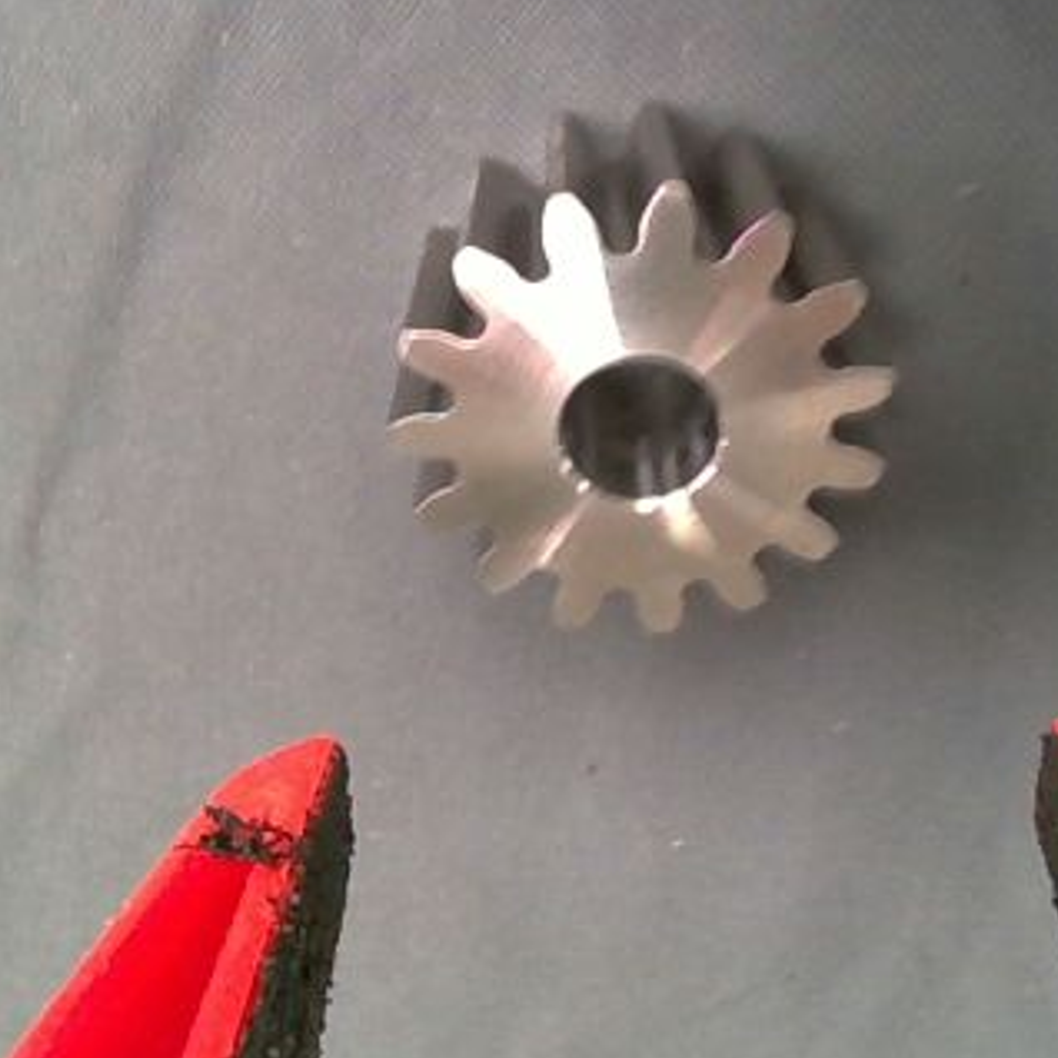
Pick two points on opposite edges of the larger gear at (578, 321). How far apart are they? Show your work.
True span ≈ 5.2 cm
Edges: (480, 193), (759, 554)
Span in pixels = √((759 − 480)² + (554 − 193)²) = 456 px
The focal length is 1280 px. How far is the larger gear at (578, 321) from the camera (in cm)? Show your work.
Distance from the camera = focal length × true span / span in pixels = 1280 × 5.2 / 456 = 14.6 cm
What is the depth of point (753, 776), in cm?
19.1
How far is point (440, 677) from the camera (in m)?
0.180
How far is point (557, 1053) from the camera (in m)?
0.219
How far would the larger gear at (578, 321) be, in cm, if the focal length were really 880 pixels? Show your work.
Distance from the camera = focal length × true span / span in pixels = 880 × 5.2 / 456 = 10.0 cm
